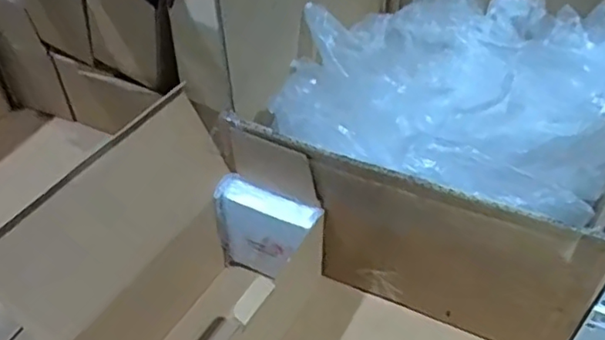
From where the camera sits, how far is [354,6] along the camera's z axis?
2.046 feet

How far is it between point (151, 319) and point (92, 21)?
32.2 cm

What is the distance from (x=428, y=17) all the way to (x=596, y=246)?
1.028ft

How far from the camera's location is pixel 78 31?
24.15 inches

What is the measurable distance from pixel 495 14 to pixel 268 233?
0.312m

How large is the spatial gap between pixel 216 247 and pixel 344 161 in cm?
16.5

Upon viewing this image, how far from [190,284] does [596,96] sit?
0.378 meters

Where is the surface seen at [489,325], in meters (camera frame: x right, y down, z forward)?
(0.155, 0.130, 0.481)

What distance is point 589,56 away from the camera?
0.553 m

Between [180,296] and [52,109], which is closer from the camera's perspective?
[180,296]

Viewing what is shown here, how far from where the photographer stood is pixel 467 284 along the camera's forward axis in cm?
46.8

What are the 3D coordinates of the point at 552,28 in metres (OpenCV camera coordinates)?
(0.243, -0.135, 0.595)

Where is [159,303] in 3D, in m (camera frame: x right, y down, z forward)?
(-0.118, 0.109, 0.464)

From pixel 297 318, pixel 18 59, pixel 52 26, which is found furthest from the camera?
pixel 18 59

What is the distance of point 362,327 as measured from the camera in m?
0.491

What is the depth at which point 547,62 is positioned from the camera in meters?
0.545

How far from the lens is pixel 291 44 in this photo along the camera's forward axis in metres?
0.534

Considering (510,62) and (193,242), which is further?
(510,62)

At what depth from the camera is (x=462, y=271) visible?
46.2 centimetres

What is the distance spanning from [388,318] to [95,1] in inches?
16.21

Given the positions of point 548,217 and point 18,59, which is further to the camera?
point 18,59

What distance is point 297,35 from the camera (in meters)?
0.534

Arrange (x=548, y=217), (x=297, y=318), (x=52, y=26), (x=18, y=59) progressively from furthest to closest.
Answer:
(x=18, y=59) → (x=52, y=26) → (x=297, y=318) → (x=548, y=217)
